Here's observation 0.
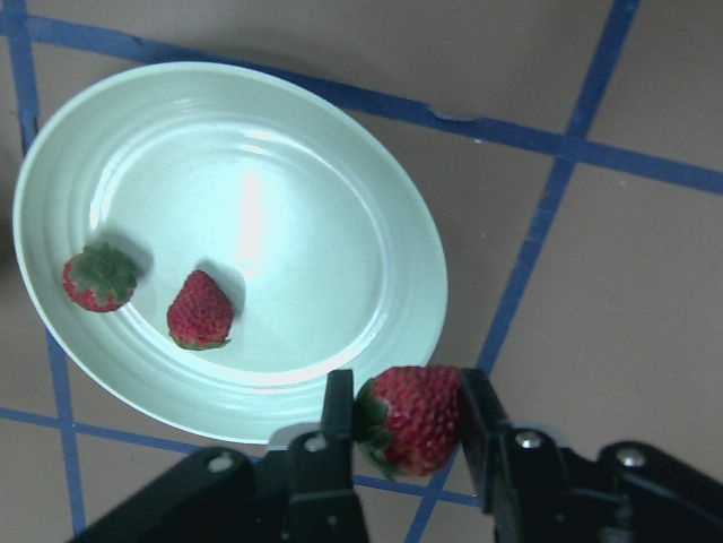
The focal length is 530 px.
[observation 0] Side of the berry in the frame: left.
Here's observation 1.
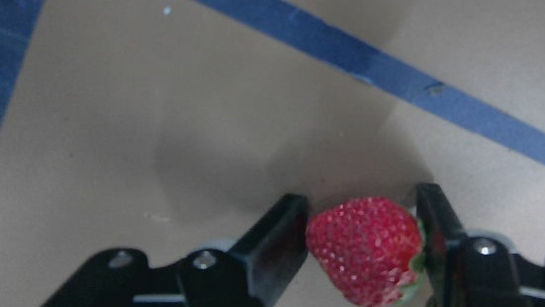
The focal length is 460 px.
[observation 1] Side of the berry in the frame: right.
